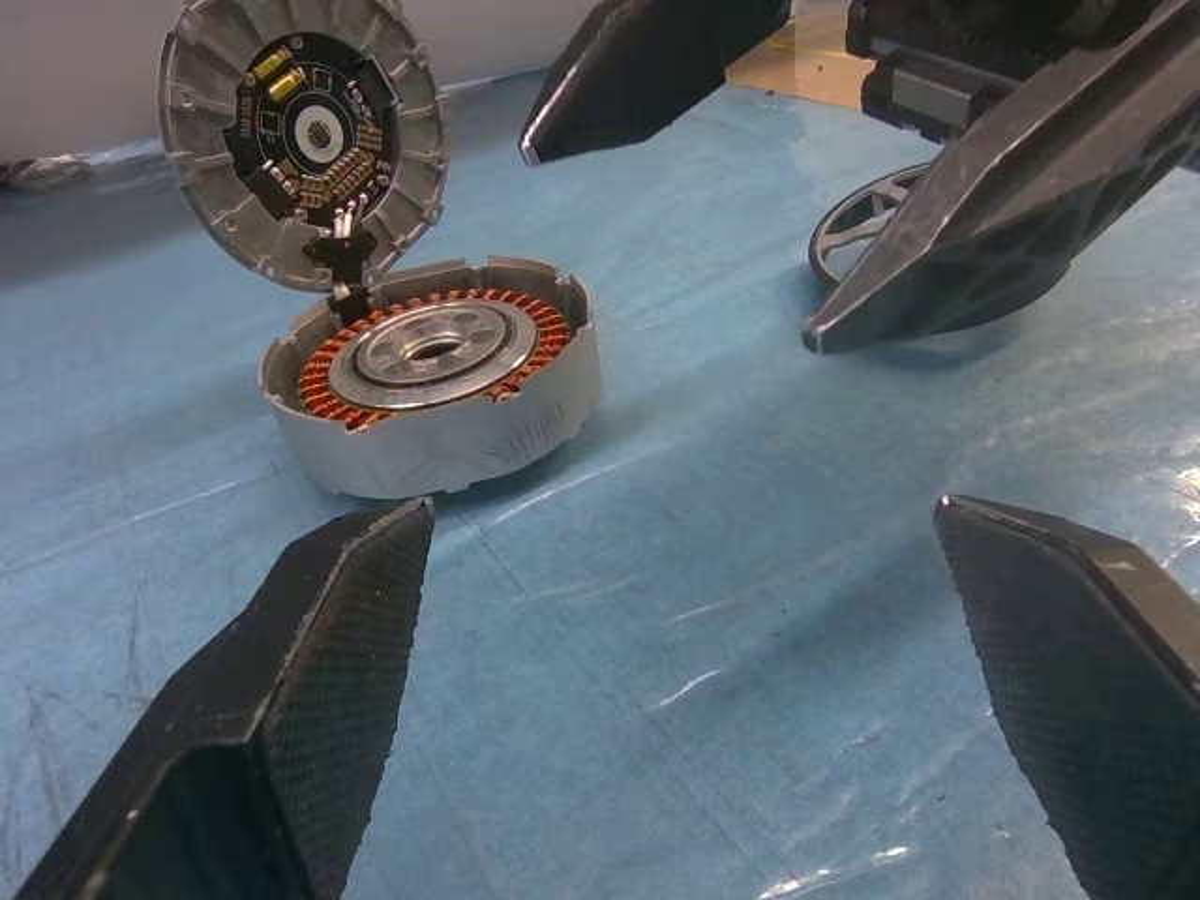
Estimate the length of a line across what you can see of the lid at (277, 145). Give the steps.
Real span ≈ 7.9 cm
Opposite edges: (165, 145), (443, 145)
Apparent span = 443 - 165 = 278 px
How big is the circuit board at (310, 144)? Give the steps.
Real span ≈ 5.2 cm
Opposite edges: (296, 218), (332, 38)
Apparent span = sqrt((332 - 296)^2 + (218 - 38)^2) = 184 px
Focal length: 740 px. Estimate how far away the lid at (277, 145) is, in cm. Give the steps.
Depth = focal length * real span / apparent span = 740 * 7.9 / 278 = 21.0 cm
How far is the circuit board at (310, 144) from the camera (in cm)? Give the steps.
Depth = focal length * real span / apparent span = 740 * 5.2 / 184 = 20.9 cm
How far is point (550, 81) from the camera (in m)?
0.142
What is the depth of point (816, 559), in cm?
16.1
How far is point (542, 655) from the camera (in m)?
0.148
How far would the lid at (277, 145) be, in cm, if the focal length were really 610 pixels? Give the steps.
Depth = focal length * real span / apparent span = 610 * 7.9 / 278 = 17.3 cm
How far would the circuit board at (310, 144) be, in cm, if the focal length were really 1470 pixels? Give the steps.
Depth = focal length * real span / apparent span = 1470 * 5.2 / 184 = 41.5 cm
